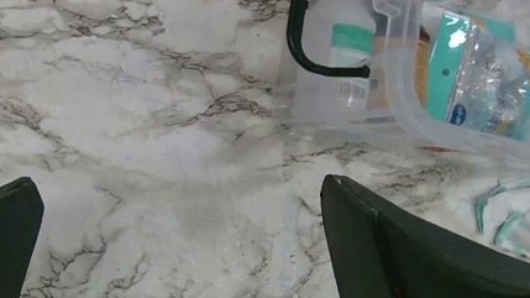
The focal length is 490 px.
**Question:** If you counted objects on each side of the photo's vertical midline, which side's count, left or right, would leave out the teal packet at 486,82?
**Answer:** left

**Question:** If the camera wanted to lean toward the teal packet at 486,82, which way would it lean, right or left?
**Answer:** right

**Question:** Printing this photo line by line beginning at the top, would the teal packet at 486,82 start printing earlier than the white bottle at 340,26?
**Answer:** no

